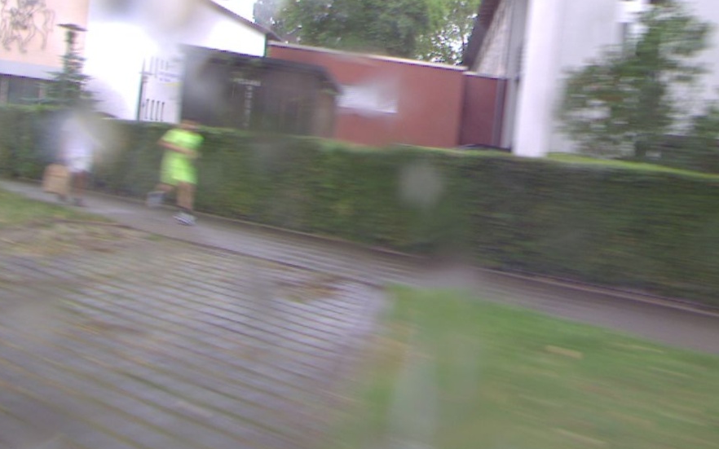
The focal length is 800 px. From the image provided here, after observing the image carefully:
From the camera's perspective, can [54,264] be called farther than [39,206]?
No

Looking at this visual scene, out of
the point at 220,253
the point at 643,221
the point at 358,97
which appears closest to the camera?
the point at 643,221

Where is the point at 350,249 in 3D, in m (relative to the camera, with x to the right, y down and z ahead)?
(-0.10, 0.35, 12.13)

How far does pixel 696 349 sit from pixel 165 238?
7.24 meters

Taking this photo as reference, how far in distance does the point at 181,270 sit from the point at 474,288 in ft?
10.3

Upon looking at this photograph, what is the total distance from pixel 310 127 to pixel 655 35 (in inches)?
295

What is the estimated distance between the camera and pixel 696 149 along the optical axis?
12116 millimetres

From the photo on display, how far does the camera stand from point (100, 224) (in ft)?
39.4

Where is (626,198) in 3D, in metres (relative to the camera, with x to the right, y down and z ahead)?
(3.16, -0.29, 9.19)

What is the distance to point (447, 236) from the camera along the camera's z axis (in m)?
11.0

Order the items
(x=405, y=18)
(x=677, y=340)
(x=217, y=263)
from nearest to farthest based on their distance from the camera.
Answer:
(x=677, y=340)
(x=217, y=263)
(x=405, y=18)

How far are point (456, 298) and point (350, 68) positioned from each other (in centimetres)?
1946

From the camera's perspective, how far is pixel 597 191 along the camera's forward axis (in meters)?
9.42

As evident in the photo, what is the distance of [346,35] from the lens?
53.1 meters

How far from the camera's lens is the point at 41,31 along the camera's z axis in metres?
59.4

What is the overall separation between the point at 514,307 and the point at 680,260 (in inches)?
102

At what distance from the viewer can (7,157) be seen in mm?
18988

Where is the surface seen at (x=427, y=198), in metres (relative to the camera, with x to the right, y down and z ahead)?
(0.96, -0.35, 11.24)

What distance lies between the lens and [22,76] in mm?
59634

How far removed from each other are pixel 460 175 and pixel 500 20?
2304cm

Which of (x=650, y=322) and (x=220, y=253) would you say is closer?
(x=650, y=322)

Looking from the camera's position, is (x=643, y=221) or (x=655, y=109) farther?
(x=655, y=109)

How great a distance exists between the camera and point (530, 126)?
790 inches
